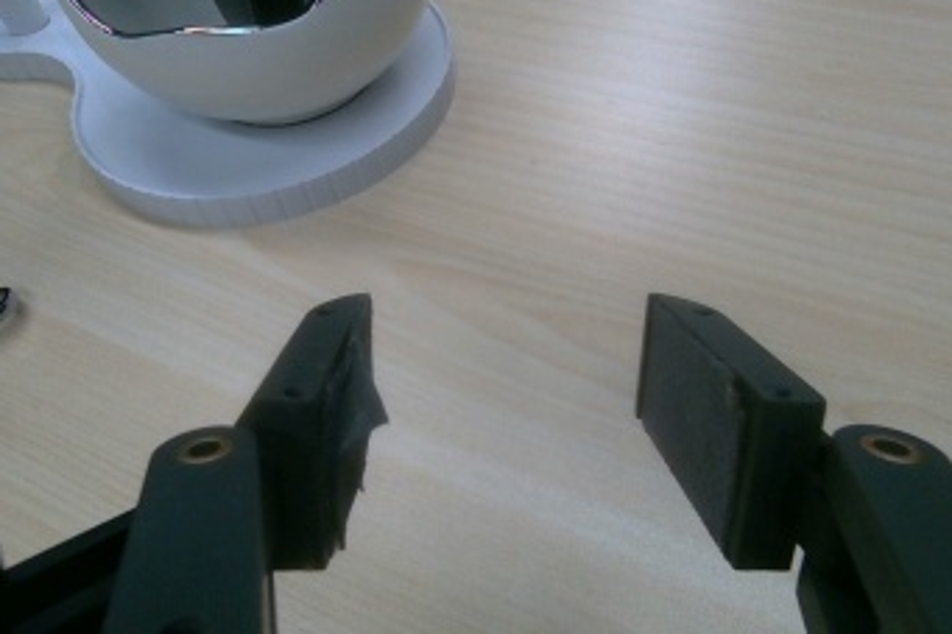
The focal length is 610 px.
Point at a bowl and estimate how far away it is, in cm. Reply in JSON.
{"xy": [252, 40], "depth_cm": 18.2}
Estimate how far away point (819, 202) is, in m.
0.20
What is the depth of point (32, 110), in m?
0.28
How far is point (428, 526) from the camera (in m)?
0.16
